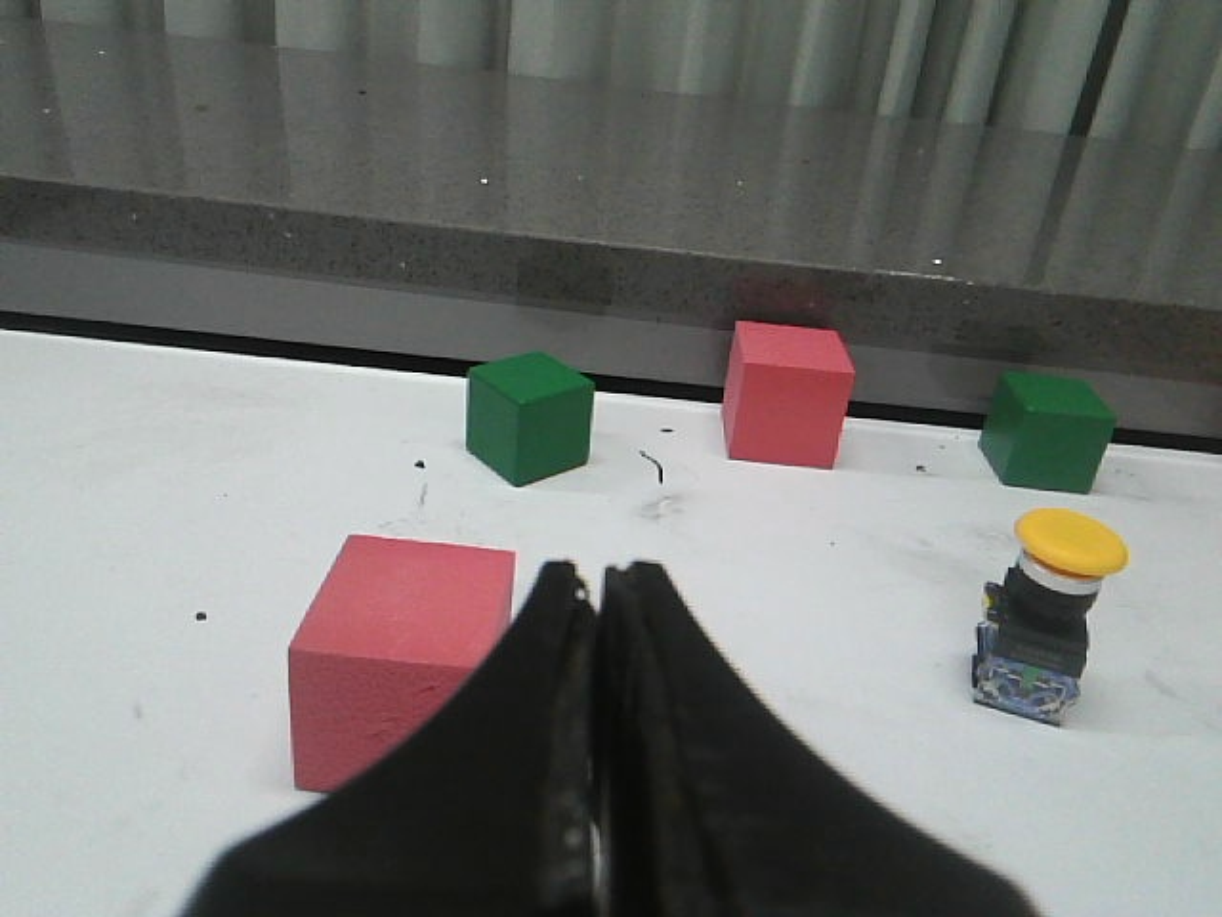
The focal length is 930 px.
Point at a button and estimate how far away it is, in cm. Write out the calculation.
Position in the image: (1039, 616)
Endpoints: (1006, 711), (1078, 514)
Size in the image = √((1078 - 1006)² + (711 - 514)²) = 210 px
True size ≈ 8.1 cm
Distance = focal length · true size / size in the image = 930 · 8.1 / 210 = 35.9 cm
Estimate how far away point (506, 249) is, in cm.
55.3
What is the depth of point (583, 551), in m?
0.435
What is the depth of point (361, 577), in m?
0.301
